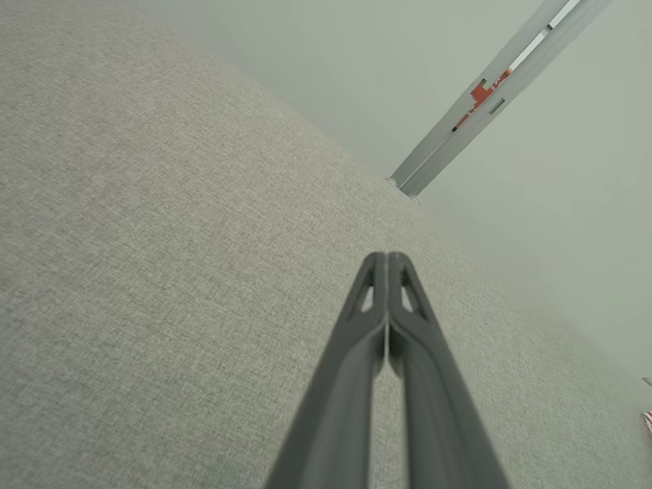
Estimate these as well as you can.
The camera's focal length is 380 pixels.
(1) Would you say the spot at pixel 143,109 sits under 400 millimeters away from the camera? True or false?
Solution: true
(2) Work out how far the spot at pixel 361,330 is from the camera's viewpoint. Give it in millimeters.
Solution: 75
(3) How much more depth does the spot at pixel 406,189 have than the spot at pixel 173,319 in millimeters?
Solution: 604
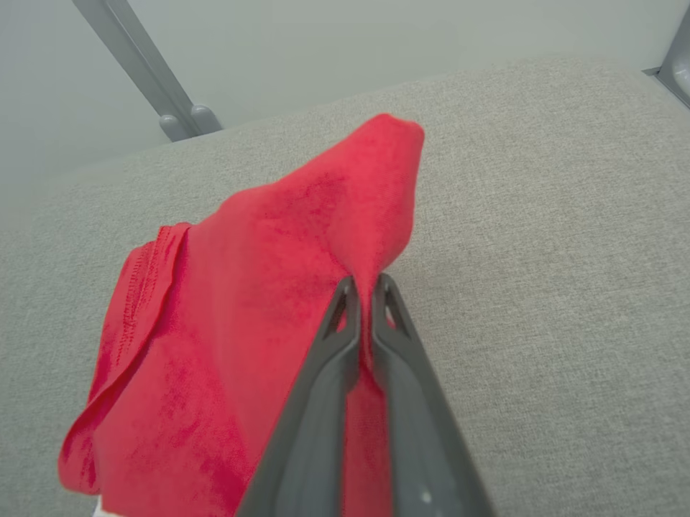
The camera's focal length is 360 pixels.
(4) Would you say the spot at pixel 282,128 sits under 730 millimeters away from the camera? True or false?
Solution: true
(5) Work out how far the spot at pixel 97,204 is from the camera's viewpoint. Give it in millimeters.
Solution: 331
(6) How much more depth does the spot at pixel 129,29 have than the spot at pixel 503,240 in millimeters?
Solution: 338
